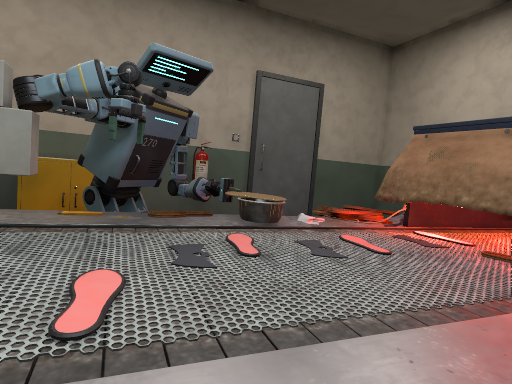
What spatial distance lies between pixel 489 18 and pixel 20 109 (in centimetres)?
422.3

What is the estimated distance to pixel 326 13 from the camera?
377.4cm

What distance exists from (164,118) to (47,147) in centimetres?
219.1

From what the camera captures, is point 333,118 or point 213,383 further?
point 333,118

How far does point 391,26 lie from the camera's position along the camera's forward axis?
3958mm

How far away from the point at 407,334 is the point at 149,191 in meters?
3.324

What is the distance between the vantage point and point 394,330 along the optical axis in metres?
0.488

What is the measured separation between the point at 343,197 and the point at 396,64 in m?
1.960

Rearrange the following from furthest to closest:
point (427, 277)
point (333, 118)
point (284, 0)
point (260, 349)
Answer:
point (333, 118) → point (284, 0) → point (427, 277) → point (260, 349)

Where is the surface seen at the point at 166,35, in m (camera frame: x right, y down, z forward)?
(-0.926, -1.620, 3.399)

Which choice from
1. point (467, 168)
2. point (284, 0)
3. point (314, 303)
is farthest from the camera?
point (284, 0)

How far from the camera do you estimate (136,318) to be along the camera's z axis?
452 mm

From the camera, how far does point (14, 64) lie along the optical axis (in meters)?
2.933

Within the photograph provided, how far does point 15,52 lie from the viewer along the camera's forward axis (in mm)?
2927

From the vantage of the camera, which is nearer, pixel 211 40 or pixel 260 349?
pixel 260 349

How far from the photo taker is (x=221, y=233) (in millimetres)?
1062

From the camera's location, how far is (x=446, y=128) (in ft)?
4.404

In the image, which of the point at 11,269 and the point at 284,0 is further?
the point at 284,0

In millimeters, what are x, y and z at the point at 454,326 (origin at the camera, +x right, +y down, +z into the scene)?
(299, 202, 494)

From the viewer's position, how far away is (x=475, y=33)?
3504mm

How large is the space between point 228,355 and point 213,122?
3.463m

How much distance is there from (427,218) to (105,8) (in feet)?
11.022

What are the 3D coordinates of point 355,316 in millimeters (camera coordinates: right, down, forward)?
(157, 197, 518)
